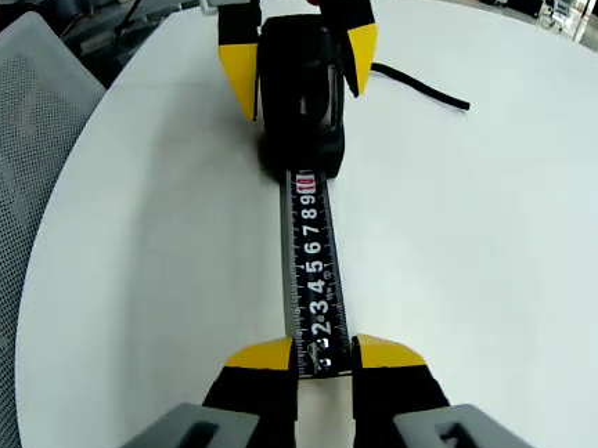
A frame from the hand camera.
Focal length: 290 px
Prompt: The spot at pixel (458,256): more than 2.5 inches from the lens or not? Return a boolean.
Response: true

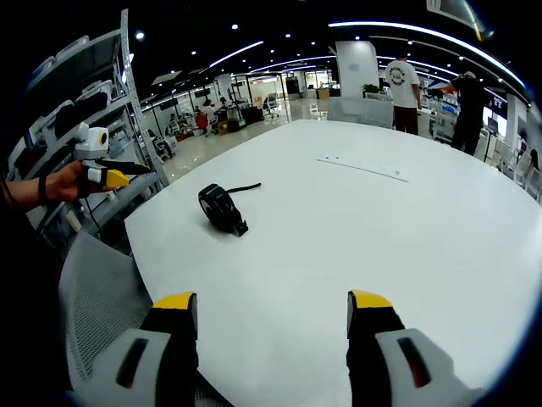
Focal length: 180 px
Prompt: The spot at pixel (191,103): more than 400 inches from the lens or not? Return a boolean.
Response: false

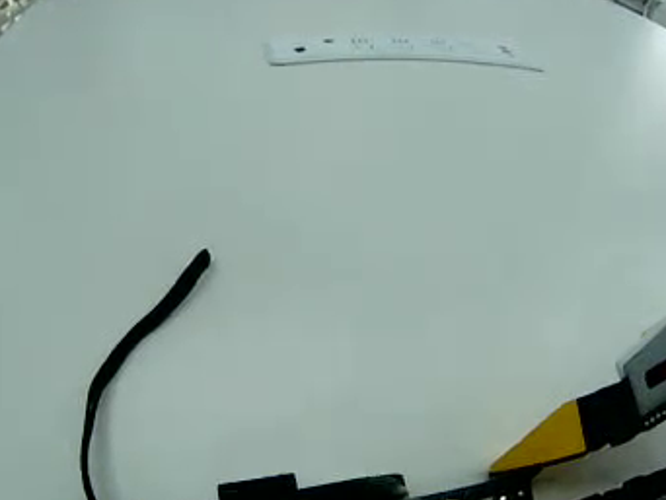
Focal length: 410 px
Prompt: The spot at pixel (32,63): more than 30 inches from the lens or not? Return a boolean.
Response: false

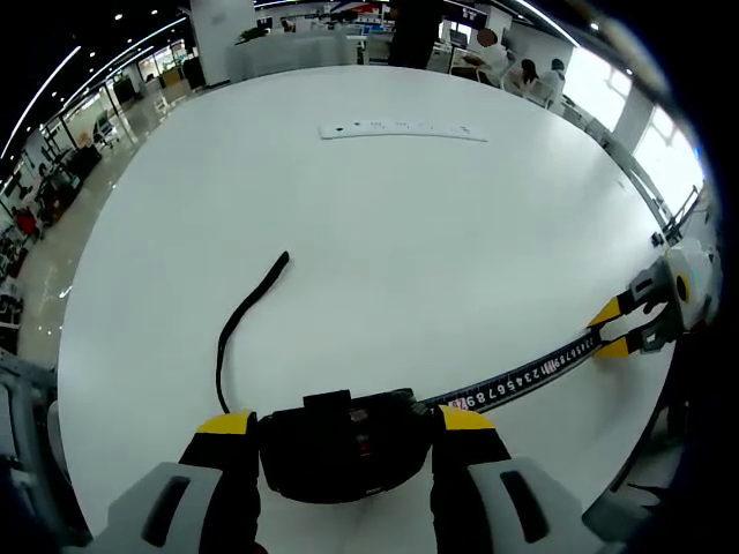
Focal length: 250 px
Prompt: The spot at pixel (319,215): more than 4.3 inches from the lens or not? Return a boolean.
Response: true

